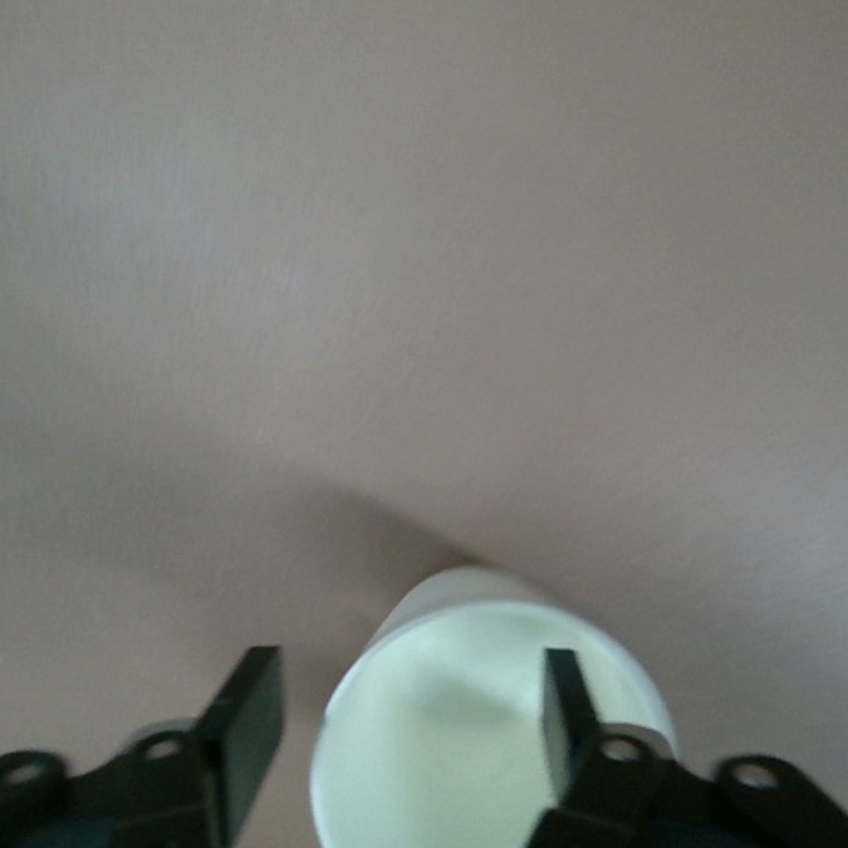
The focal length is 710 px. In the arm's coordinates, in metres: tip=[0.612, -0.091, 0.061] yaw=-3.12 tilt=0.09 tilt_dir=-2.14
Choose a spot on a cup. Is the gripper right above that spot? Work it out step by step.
Cup: at (467, 779)
Where the gripper would land: (413, 631)
Gap right in the picture: about 0.015 m
Gap up in the picture: about -0.037 m
Picture right, in the arm's axes = (cos(yaw), sin(yaw)) = (cos(-3.12), sin(-3.12)) = (-1.000, -0.022)
Picture up, in the arm's axes = (-sin(yaw), cos(yaw)) = (0.022, -1.000)
Move = gap right * picture right + gap up * picture up = 0.015 * (-1.000, -0.022) + (-0.037) * (0.022, -1.000) = (-0.016, 0.037) m
Target = tip + move = (0.612, -0.091) + (-0.016, 0.037) = (0.596, -0.054) m
Distance to move = sqrt((-0.016)^2 + 0.037^2) = 0.040 m
Lined up (within 0.02 m)? 0.040 >= 0.02, so no
